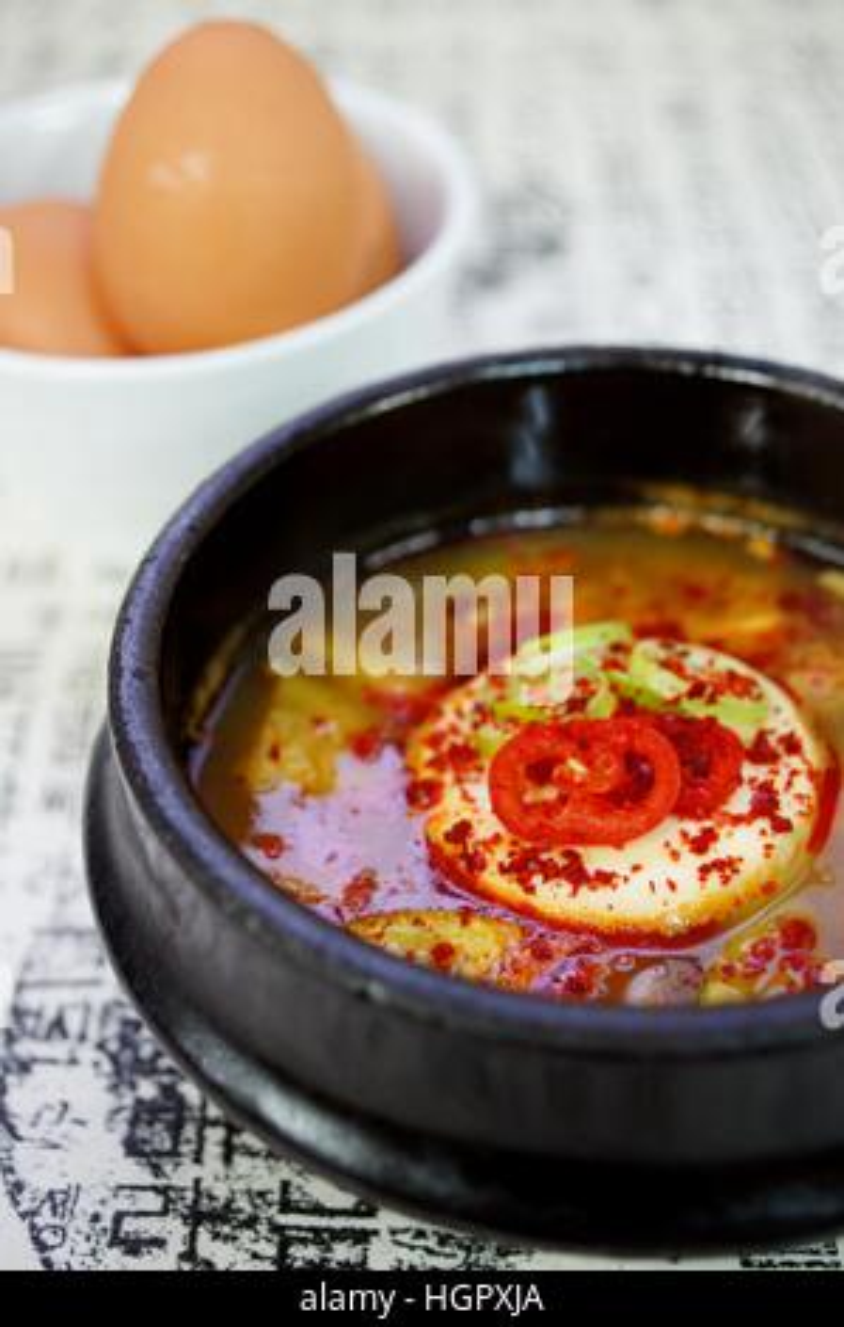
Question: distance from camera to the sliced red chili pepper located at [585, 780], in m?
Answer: ~0.362 metres

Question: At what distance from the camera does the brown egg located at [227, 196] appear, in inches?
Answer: ~16.7 inches

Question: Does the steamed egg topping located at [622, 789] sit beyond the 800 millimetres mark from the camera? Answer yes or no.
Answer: no

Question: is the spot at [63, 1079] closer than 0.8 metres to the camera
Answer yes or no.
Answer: yes

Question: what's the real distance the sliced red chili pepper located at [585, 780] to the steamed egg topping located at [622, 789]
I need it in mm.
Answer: ~5 millimetres

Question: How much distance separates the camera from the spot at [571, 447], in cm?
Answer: ~41.4 centimetres

